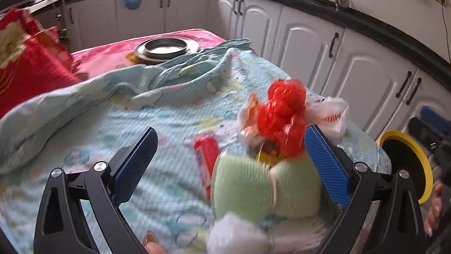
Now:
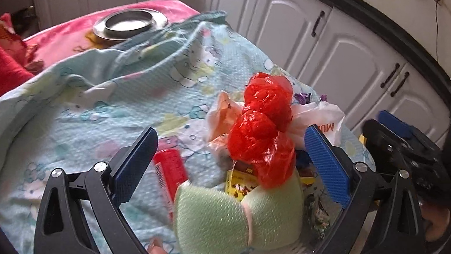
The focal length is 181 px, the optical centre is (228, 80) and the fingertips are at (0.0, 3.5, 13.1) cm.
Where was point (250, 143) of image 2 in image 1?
[272, 120]
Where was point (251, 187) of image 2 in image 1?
[275, 164]
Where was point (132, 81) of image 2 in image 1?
[175, 91]
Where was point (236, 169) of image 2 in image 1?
[263, 151]
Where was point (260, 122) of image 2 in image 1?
[280, 106]
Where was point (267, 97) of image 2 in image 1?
[285, 91]
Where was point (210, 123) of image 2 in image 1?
[241, 118]
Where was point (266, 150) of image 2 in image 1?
[285, 125]
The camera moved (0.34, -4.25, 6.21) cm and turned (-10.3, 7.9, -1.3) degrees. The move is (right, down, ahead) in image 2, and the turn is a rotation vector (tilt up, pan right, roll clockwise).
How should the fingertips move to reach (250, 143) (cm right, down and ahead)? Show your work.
Match in image 1: (272, 120)
Lens distortion: small
With the camera's turn undone = (272, 120) rotated by (10.3, -7.9, 1.3) degrees = (245, 87)
Shift in y = 87 - 143 = -56 px
Pixels from centre = 87 - 80 = 7 px
Depth = (focal length · move down - pixels from centre · move ahead) / shift = (181 · (-4.25) - 7 · 6.21) / (-56) = (-769.25 - 43.47) / (-56) = -812.72 / (-56) = 14.5 cm
Right of the camera ≈ 1.8 cm
Down from the camera ≈ 5.2 cm
From the fingertips = (right, down, depth) - fingertips = (1.8, 5.2, 14.5) - (0.0, 3.5, 13.1) = (1.8, 1.7, 1.4) cm
Would the fingertips close on that exact spot? no
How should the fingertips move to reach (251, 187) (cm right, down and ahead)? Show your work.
Match in image 1: (275, 164)
Lens distortion: significant, but it mostly cancels in the depth
With the camera's turn undone = (275, 164) rotated by (10.3, -7.9, 1.3) degrees = (246, 126)
Shift in y = 126 - 187 = -61 px
Pixels from centre = 126 - 80 = 46 px
Depth = (focal length · move down - pixels from centre · move ahead) / shift = (181 · (-4.25) - 46 · 6.21) / (-61) = (-769.25 - 285.66) / (-61) = -1054.91 / (-61) = 17.3 cm
Right of the camera ≈ 2.5 cm
Down from the camera ≈ 11.7 cm
From the fingertips = (right, down, depth) - fingertips = (2.5, 11.7, 17.3) - (0.0, 3.5, 13.1) = (2.5, 8.2, 4.2) cm
Would the fingertips close on that exact spot? no
